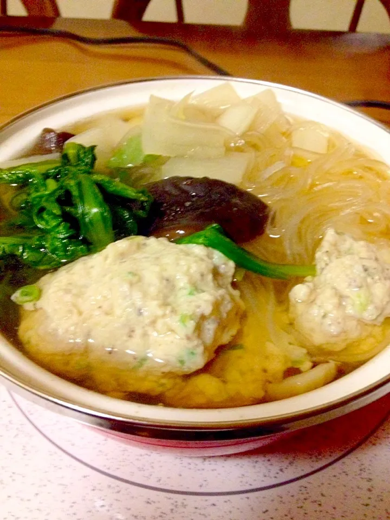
length estimate for the shiitake mushroom at (203, 209) (centimeters) = 5.4
the tofu meatball at (132, 313) size along longest axis (centimeters) = 8.5
more distant: the tofu meatball at (132, 313) or the shiitake mushroom at (203, 209) = shiitake mushroom
